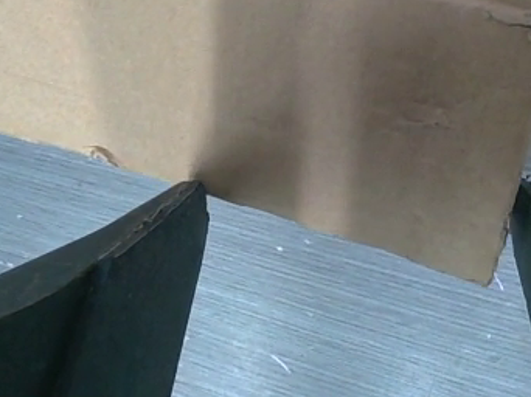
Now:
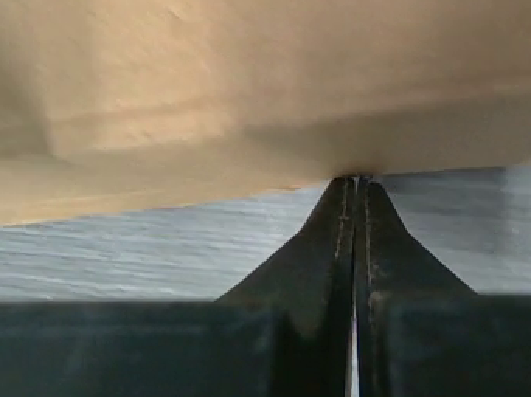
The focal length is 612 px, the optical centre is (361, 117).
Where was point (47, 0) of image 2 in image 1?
out of view
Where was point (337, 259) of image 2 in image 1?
on the gripper
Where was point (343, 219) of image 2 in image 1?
on the gripper
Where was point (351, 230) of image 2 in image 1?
on the gripper
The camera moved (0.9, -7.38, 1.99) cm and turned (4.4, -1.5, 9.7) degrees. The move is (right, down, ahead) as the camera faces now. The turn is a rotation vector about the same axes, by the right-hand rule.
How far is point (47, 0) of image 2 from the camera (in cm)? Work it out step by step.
Match in image 1: out of view, so can't triangulate
Depth ≈ 9.8 cm
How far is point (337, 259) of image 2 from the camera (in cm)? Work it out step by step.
Match in image 1: it moves with the camera, so can't triangulate
Depth ≈ 9.4 cm
